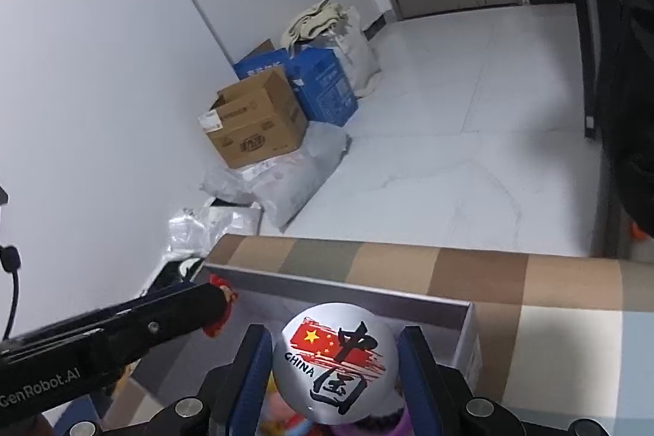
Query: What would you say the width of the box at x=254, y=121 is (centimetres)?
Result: about 29.4 cm
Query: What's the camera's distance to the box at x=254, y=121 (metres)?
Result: about 1.034 m
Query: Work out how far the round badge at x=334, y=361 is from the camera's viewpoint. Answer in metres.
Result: about 0.113 m
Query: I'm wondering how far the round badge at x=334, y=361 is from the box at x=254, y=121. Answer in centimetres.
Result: about 102.6 cm
